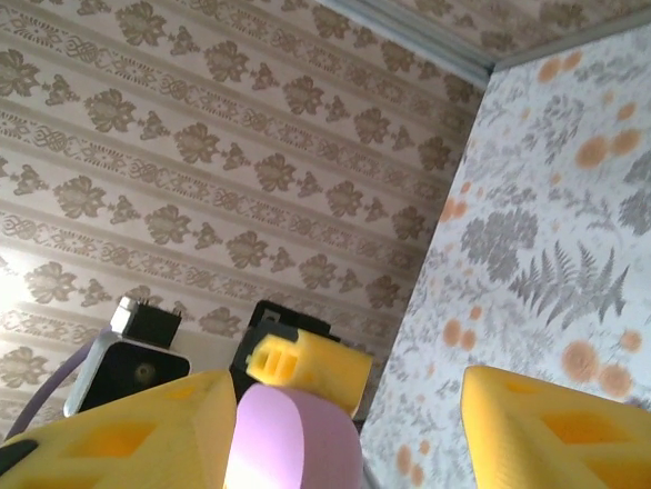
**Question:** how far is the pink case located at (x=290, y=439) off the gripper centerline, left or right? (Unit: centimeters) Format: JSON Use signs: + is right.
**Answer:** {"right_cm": -1.7}

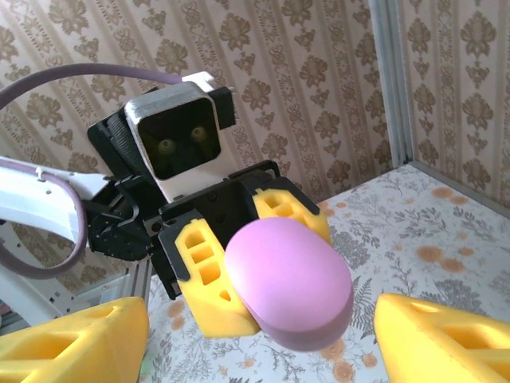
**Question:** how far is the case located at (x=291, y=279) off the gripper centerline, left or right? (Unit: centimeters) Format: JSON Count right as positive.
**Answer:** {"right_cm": 1.2}

